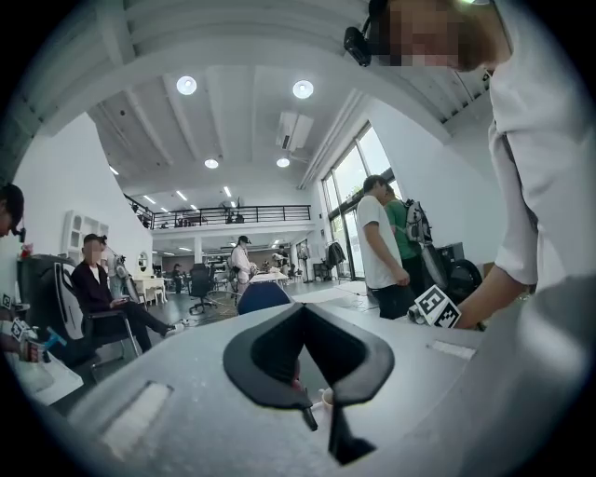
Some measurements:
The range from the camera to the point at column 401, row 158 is 7.4 feet.
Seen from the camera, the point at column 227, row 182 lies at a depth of 20.2 feet.
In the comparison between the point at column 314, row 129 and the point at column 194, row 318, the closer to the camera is the point at column 194, row 318.
